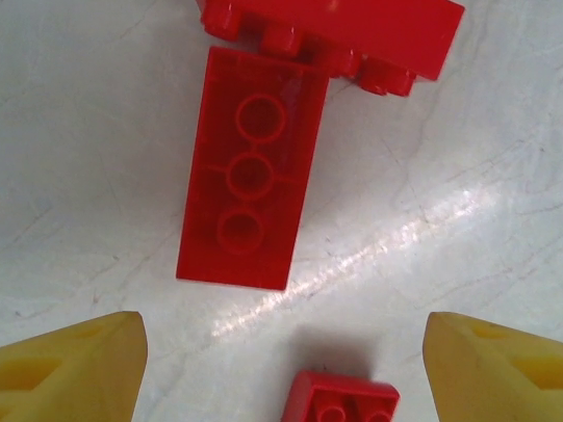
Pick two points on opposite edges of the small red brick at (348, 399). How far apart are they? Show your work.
Actual size ≈ 3.9 cm
Edge pixels: (287, 399), (399, 399)
Size in pixels = 399 - 287 = 112 px
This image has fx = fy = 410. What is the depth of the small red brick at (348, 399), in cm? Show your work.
Distance from the camera = focal length × actual size / size in pixels = 410 × 3.9 / 112 = 14.3 cm
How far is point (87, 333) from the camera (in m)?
0.078
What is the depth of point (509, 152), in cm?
14.3
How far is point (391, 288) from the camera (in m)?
0.148
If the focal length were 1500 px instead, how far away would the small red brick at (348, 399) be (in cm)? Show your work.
Distance from the camera = focal length × actual size / size in pixels = 1500 × 3.9 / 112 = 52.2 cm
